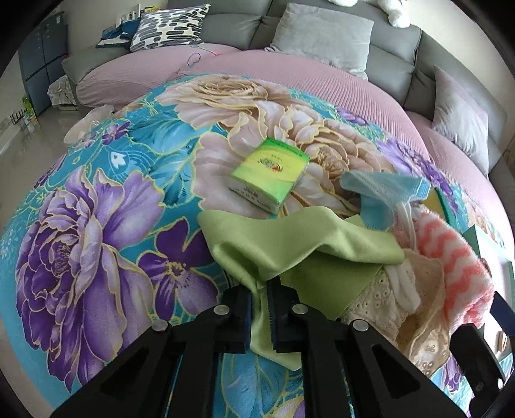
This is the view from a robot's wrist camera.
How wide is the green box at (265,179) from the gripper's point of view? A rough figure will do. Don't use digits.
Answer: five centimetres
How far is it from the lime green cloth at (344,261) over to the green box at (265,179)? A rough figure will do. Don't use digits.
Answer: nine centimetres
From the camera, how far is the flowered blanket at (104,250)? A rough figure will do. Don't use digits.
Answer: twelve centimetres
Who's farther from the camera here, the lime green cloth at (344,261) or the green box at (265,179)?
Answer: the green box
